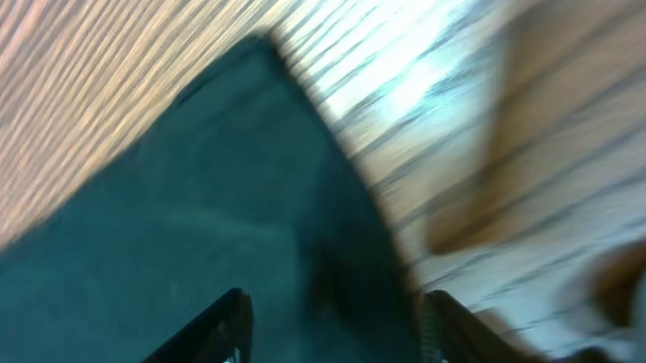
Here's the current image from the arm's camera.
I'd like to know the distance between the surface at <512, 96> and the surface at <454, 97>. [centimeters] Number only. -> 1.3
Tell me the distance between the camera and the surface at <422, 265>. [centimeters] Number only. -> 11.0
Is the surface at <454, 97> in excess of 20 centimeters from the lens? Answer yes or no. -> No.
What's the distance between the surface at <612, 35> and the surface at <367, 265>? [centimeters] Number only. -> 8.1
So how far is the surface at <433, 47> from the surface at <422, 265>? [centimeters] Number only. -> 5.8
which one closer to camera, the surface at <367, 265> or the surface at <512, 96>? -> surface at <512, 96>
